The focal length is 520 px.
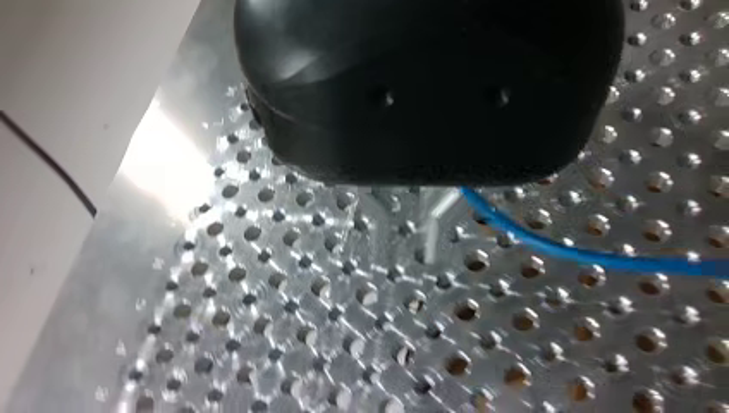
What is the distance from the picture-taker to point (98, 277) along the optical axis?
0.25 m

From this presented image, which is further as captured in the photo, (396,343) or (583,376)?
(396,343)

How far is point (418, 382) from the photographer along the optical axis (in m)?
0.19

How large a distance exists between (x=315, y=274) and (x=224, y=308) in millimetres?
42

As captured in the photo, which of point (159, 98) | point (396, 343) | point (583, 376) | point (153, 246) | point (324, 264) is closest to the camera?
point (583, 376)

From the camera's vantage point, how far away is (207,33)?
30.6 centimetres

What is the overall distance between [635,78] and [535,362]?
0.408 ft

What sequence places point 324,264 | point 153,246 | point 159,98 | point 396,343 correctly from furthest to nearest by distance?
point 159,98, point 153,246, point 324,264, point 396,343

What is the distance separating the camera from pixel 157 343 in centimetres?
22.4

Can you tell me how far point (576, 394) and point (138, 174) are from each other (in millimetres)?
226

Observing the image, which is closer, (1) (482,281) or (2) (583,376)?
(2) (583,376)

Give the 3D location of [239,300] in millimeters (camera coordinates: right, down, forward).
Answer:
(-55, 35, 222)

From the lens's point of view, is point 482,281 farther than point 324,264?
No

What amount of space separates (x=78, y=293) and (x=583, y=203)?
228 mm

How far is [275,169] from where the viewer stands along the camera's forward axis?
24.9 cm

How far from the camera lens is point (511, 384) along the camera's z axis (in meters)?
0.18

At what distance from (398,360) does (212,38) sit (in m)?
0.22

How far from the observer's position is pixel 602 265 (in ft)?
0.62

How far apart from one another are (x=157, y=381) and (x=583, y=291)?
171 millimetres

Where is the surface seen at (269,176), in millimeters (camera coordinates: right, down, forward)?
(-47, -20, 248)

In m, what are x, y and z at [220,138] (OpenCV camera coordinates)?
(-0.075, -0.041, 0.267)

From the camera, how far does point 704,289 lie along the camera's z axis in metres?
0.18

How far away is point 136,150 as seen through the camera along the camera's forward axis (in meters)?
0.28
